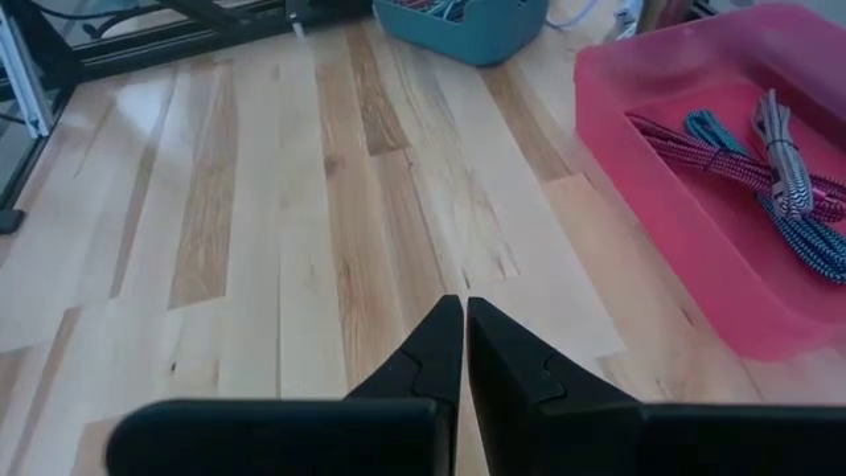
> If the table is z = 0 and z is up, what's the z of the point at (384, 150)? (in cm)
0.0
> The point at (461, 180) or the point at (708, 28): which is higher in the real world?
point at (708, 28)
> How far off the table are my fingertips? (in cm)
16.9
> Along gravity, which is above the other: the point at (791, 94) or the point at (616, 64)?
point at (616, 64)
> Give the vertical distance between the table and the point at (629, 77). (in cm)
3.3
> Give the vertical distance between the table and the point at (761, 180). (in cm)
2.7
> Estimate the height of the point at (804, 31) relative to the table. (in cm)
5.5
